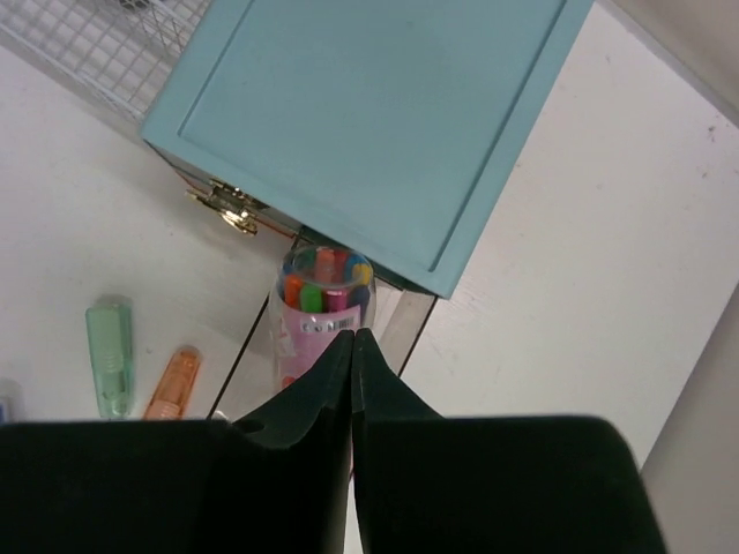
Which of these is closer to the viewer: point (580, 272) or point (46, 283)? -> point (46, 283)
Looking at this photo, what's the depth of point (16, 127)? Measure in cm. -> 31.4
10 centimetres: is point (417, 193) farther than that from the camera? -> Yes.
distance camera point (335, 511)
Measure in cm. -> 6.9
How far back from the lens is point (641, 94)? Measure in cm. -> 42.4
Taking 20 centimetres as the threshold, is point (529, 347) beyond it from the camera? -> Yes.
